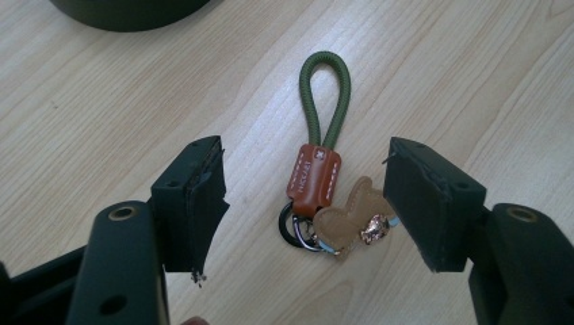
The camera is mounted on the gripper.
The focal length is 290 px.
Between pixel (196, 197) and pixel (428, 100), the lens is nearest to pixel (196, 197).
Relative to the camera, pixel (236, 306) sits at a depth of 6.5 inches.
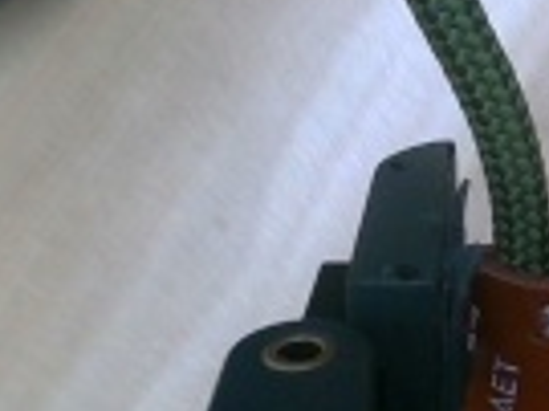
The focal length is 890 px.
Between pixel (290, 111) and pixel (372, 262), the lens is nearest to pixel (372, 262).
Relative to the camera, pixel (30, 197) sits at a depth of 7.5 inches.
